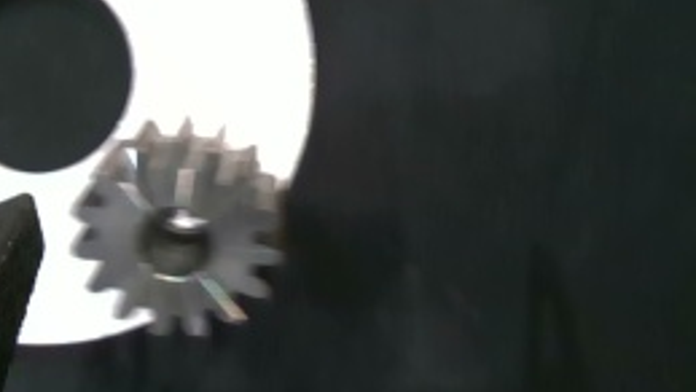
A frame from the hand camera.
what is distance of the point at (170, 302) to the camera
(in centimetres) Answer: 17.2 centimetres
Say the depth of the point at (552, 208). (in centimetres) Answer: 22.5 centimetres
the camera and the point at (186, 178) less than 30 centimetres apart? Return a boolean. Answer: true
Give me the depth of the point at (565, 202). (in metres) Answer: 0.225 metres
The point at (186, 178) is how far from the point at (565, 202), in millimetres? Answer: 104 millimetres
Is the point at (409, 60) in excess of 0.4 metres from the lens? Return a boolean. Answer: false
